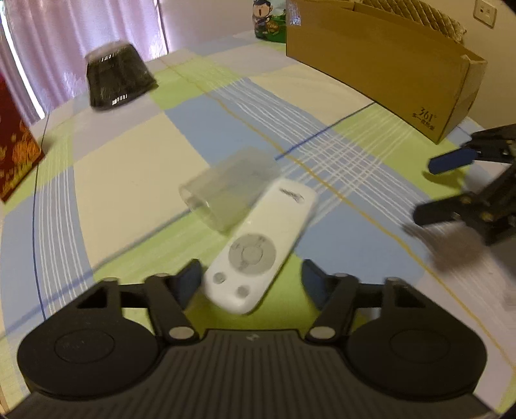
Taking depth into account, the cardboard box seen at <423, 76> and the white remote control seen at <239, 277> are 30.8 cm apart.
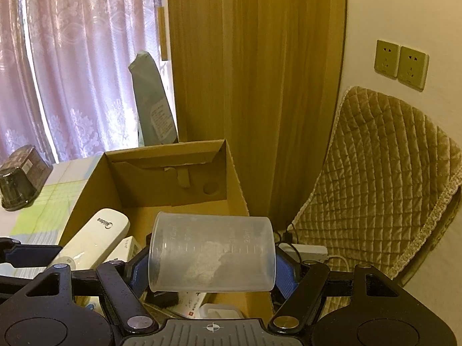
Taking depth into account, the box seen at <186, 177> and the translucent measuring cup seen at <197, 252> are 31.5 cm apart.
